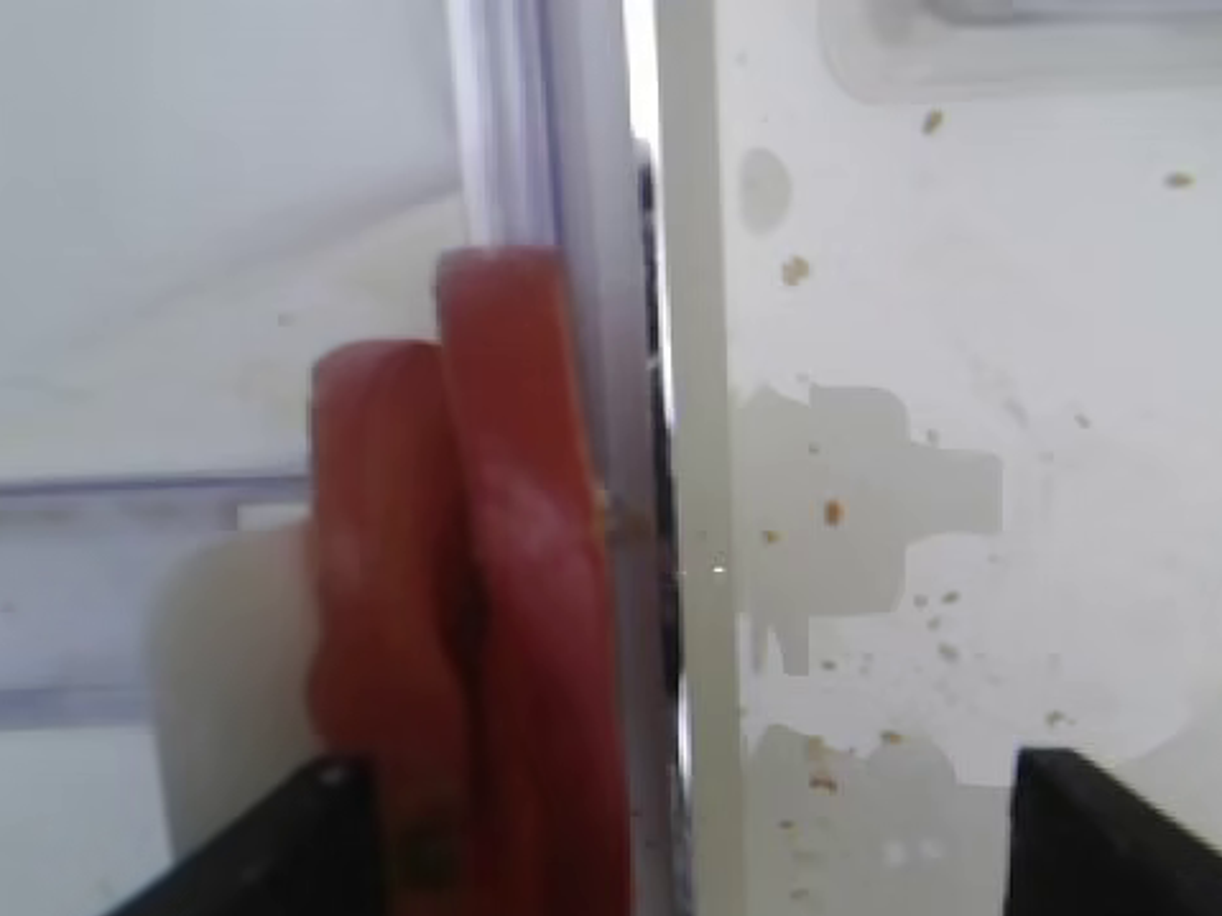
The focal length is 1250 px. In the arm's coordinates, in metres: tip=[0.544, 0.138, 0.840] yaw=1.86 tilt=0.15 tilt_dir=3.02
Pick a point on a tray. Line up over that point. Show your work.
Tray: pixel (1019, 511)
Spot straight below the gripper: (667, 657)
Offset right in the picture ≈ 0.049 m
Offset up in the picture ≈ 0.020 m
Picture right, in the arm's axes = (cos(yaw), sin(yaw)) = (cos(1.86), sin(1.86)) = (-0.285, 0.958)
Picture up, in the arm's axes = (-sin(yaw), cos(yaw)) = (-0.958, -0.285)
Move = offset right × picture right + offset up × picture up = 0.049 × (-0.285, 0.958) + 0.020 × (-0.958, -0.285) = (-0.033, 0.041) m
New position = tip + move = (0.544, 0.138) + (-0.033, 0.041) = (0.511, 0.179) m
Distance to move = √((-0.033)² + 0.041²) = 0.053 m
Already lined up (within 0.02 m)? 0.053 ≥ 0.02, so no
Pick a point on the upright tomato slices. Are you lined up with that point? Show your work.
Upright tomato slices: pixel (485, 692)
Spot straight below the gripper: (667, 657)
Offset right in the picture ≈ -0.020 m
Offset up in the picture ≈ 0.015 m, after correcting for the viewing angle (in raw pixels, the point is below the landing spot)
Picture right, in the arm's axes = (cos(yaw), sin(yaw)) = (cos(1.86), sin(1.86)) = (-0.285, 0.958)
Picture up, in the arm's axes = (-sin(yaw), cos(yaw)) = (-0.958, -0.285)
Move = offset right × picture right + offset up × picture up = -0.020 × (-0.285, 0.958) + 0.015 × (-0.958, -0.285) = (-0.009, -0.023) m
New position = tip + move = (0.544, 0.138) + (-0.009, -0.023) = (0.535, 0.115) m
Distance to move = √((-0.009)² + (-0.023)²) = 0.025 m
Lined up (within 0.02 m)? 0.025 ≥ 0.02, so no
